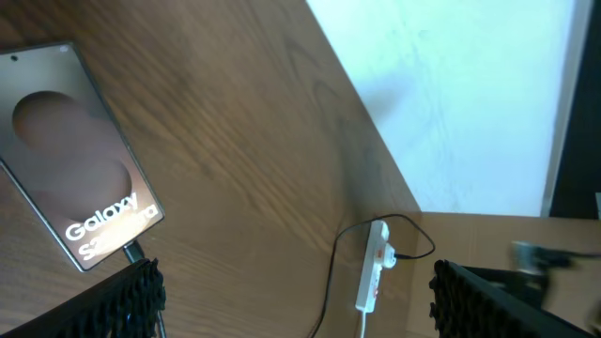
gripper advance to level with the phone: 135mm
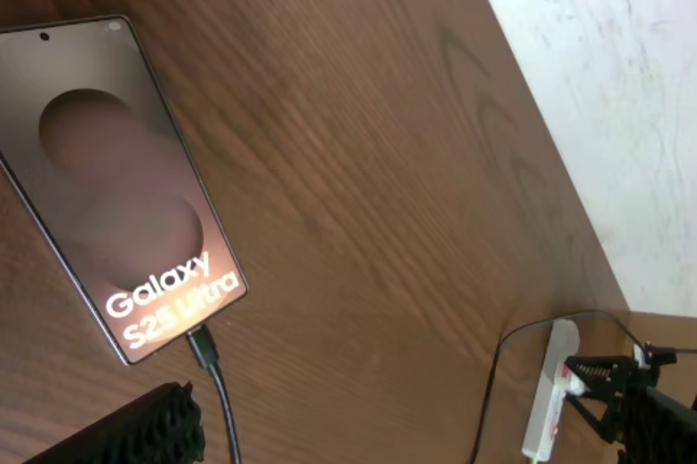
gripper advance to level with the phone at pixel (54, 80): 148mm
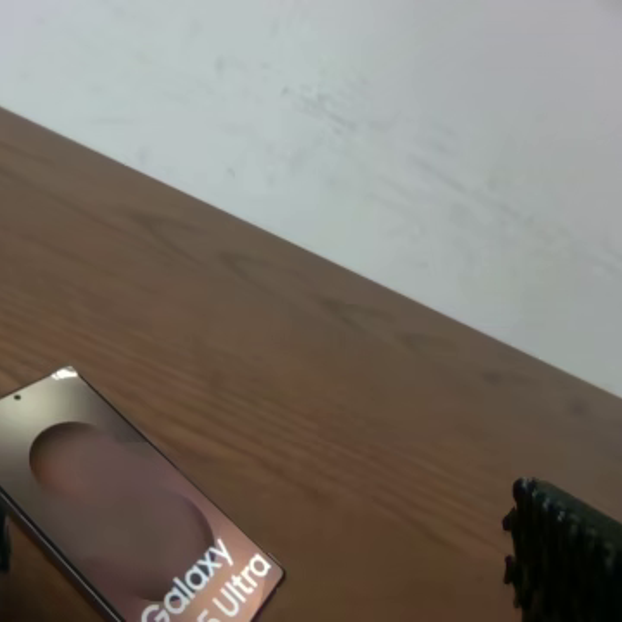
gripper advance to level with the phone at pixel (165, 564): 104mm
